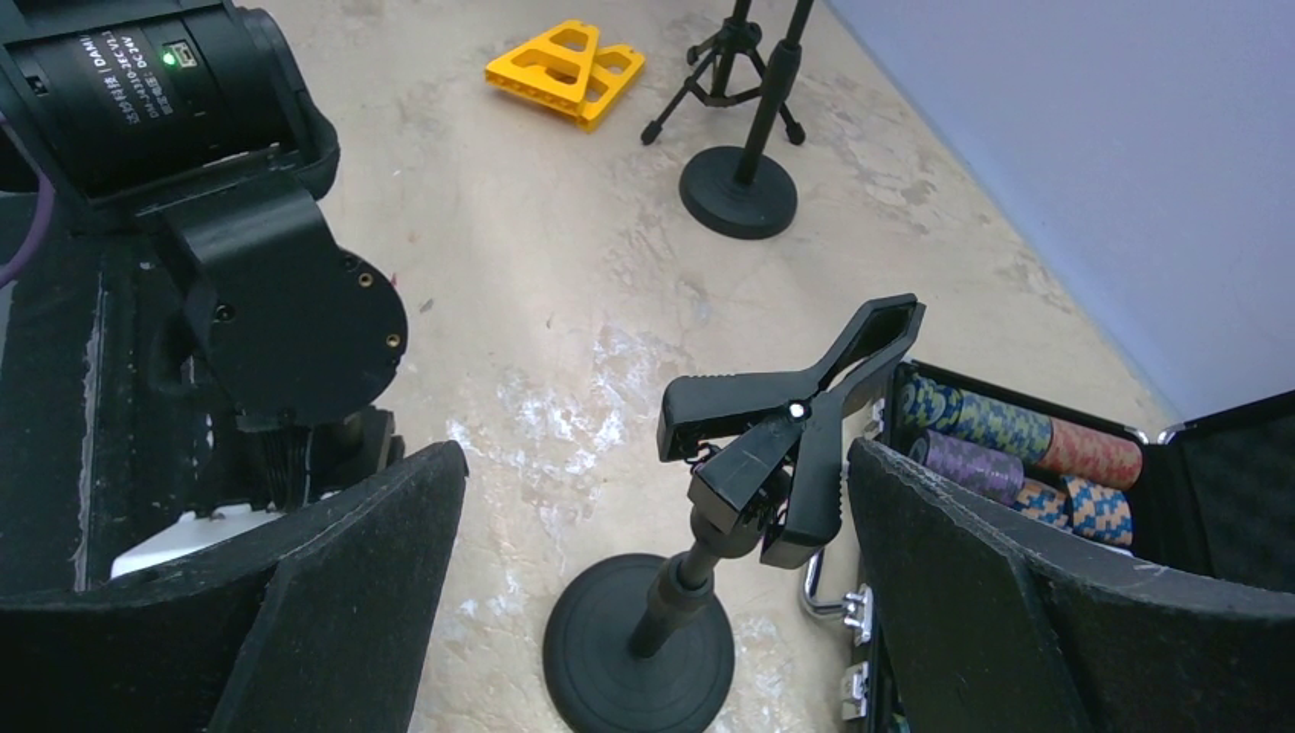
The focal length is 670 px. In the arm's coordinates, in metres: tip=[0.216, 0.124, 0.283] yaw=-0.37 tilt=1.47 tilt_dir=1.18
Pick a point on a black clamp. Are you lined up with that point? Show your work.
Black clamp: pixel (767, 480)
Where the gripper would land, going straight down: (571, 721)
Offset right in the image ≈ 0.027 m
Offset up in the image ≈ 0.005 m
Image right, in the arm's axes = (cos(yaw), sin(yaw)) = (cos(-0.37), sin(-0.37)) = (0.932, -0.362)
Image up, in the arm's axes = (-sin(yaw), cos(yaw)) = (0.362, 0.932)
Move = offset right · image right + offset up · image up = 0.027 · (0.932, -0.362) + 0.005 · (0.362, 0.932) = (0.027, -0.005) m
Target = tip + move = (0.216, 0.124) + (0.027, -0.005) = (0.243, 0.119) m
Distance to move = √(0.027² + (-0.005)²) = 0.027 m
Lined up (within 0.02 m)? 0.027 ≥ 0.02, so no
